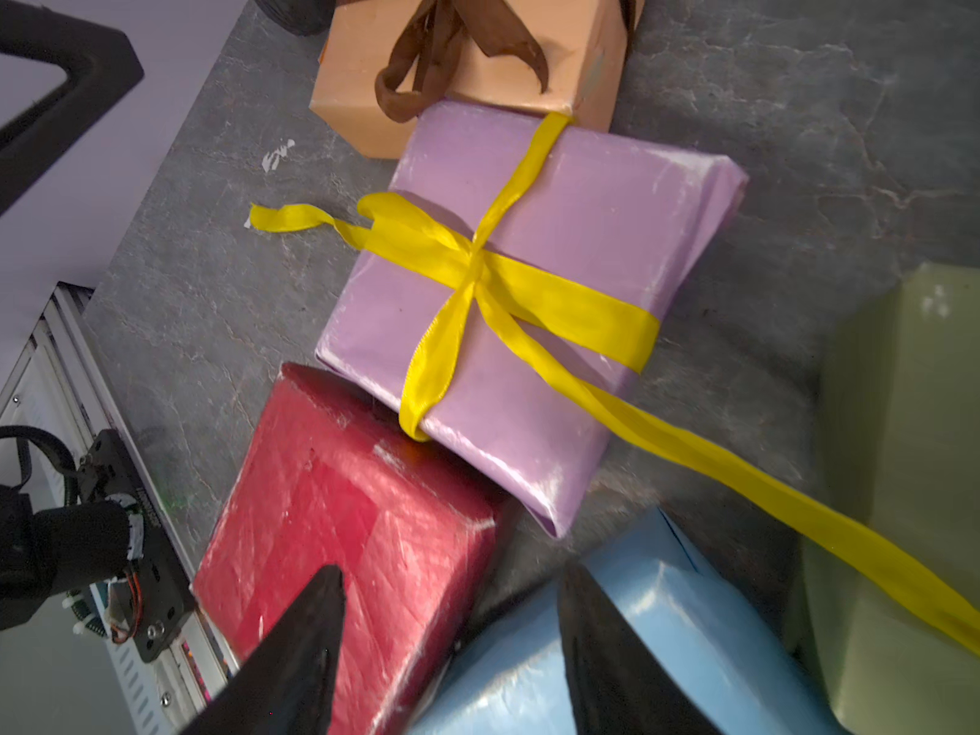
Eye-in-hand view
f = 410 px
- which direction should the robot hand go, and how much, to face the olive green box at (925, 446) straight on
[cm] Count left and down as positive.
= -14.1, -1.1
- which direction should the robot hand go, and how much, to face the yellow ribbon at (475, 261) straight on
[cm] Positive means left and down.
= -1.0, -4.6
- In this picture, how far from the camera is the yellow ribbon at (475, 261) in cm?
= 16.6
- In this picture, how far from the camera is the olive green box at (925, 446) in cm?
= 12.2
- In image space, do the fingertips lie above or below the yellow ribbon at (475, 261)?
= below
